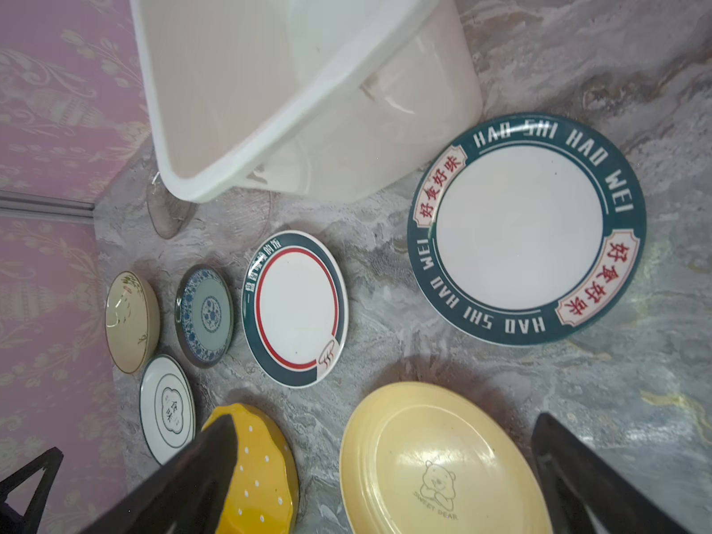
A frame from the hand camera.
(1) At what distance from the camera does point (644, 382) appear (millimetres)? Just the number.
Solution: 203
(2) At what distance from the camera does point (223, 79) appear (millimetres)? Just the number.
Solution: 282
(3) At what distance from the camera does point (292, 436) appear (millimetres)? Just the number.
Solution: 408
